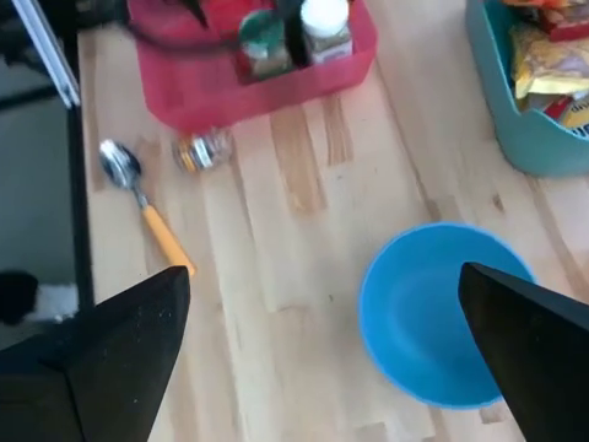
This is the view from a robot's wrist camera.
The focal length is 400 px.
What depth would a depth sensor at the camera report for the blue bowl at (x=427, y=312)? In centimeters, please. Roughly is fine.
39 cm
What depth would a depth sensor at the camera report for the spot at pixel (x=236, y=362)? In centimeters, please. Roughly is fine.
41 cm
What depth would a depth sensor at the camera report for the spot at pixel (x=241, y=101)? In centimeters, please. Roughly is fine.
43 cm
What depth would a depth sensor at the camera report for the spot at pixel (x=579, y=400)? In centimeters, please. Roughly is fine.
7 cm
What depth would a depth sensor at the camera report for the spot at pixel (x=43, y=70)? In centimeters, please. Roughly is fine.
53 cm
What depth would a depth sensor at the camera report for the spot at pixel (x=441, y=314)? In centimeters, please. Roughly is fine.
38 cm
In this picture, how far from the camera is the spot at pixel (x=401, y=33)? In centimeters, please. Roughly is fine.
48 cm
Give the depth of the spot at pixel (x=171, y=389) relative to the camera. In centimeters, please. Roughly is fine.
41 cm
